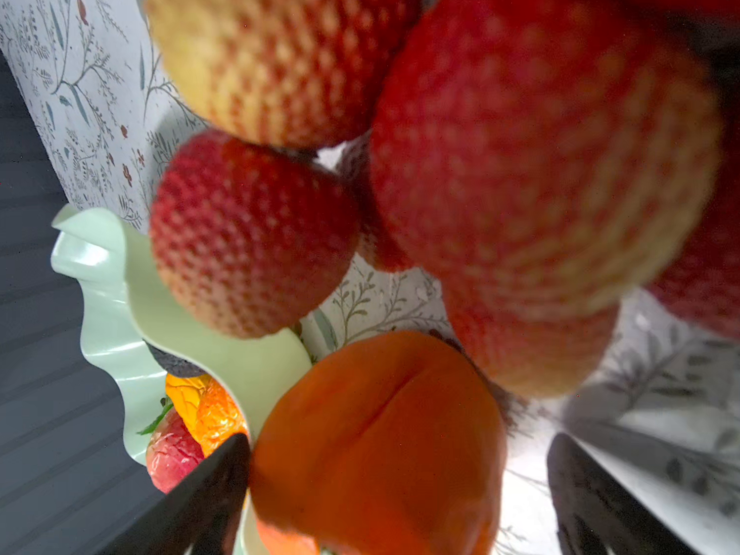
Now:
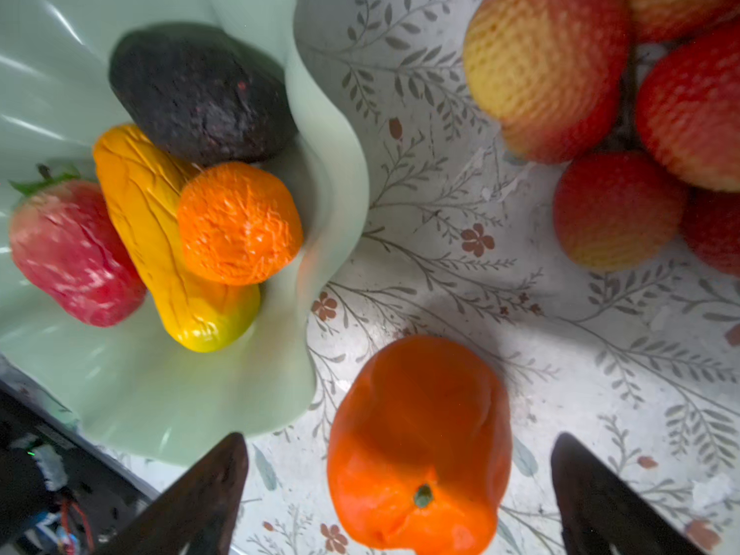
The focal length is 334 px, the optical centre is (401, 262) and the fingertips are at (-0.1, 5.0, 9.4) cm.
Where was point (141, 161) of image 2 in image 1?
[187, 384]
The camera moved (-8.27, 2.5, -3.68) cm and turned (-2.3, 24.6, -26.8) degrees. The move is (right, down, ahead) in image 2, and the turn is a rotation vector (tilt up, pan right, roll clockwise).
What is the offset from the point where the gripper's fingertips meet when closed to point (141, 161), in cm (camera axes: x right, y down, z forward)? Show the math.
Match in image 1: (187, 384)
Lens distortion: small
Corrected for the turn = (187, 384) rotated by (2.3, -24.6, 26.8) degrees = (-170, 218)
Shift in x = -170 - 141 = -311 px
Pixels from centre = -170 - 401 = -571 px
Depth = (focal length * move right - pixels from centre * move ahead) / shift = (334 * (-8.27) - (-571) * (-3.68)) / (-311) = (-2762.18 - 2101.28) / (-311) = -4863.46 / (-311) = 15.6 cm
Right of the camera ≈ -12.2 cm
Down from the camera ≈ -4.4 cm
From the fingertips = (right, down, depth) - fingertips = (-12.2, -4.4, 15.6) - (-0.1, 5.0, 9.4) = (-12.1, -9.4, 6.2) cm
Between the fingers? no
